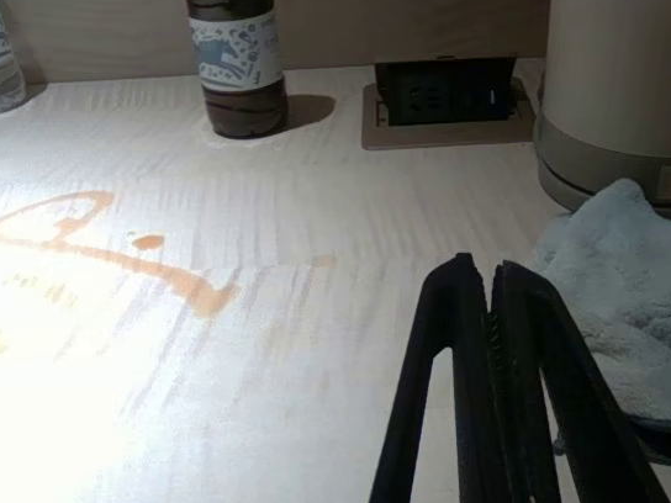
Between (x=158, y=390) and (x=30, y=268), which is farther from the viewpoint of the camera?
(x=30, y=268)

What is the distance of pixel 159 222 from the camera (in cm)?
54.5

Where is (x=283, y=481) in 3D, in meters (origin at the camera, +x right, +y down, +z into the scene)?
(-0.022, 0.100, 0.343)

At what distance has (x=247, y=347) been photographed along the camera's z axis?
425 millimetres

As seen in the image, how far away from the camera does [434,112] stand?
0.635 meters

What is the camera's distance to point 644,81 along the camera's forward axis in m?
0.435

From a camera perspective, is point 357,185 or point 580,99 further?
point 357,185

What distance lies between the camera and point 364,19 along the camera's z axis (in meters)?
0.724

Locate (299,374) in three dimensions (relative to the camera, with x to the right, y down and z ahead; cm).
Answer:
(-1.8, 6.2, 40.3)

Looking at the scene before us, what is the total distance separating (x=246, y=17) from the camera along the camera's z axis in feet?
1.945

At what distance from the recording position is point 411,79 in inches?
25.37

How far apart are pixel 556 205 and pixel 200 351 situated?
24.6 cm

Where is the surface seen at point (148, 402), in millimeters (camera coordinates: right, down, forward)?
(-90, 74, 397)

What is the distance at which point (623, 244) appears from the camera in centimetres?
39.9

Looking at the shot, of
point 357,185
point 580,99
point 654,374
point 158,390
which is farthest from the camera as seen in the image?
point 357,185

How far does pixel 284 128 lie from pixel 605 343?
0.366 meters

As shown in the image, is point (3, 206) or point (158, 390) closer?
point (158, 390)

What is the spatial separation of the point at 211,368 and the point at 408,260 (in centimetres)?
13.6

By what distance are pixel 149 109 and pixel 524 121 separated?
31.5 cm

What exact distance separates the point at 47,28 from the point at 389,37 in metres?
0.300

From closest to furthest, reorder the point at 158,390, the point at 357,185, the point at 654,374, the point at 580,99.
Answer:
the point at 654,374
the point at 158,390
the point at 580,99
the point at 357,185

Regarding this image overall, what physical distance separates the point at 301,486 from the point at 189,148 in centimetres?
35.6

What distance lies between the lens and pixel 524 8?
0.705 m
